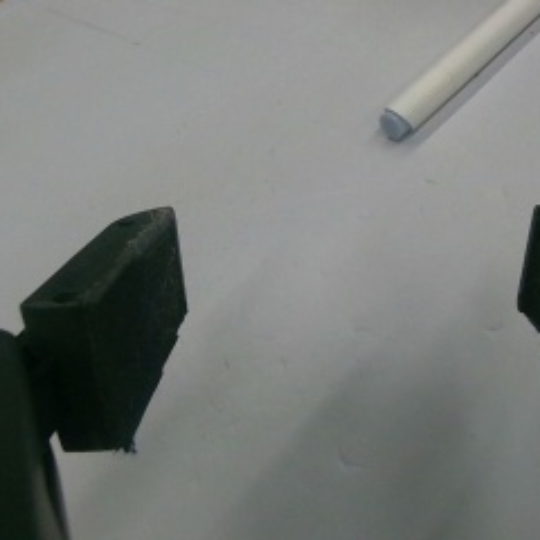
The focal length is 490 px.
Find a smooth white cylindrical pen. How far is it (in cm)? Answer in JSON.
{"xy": [460, 66], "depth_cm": 18.1}
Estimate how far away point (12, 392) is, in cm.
6.2
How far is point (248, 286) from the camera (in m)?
0.156
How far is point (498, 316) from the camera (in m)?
0.134
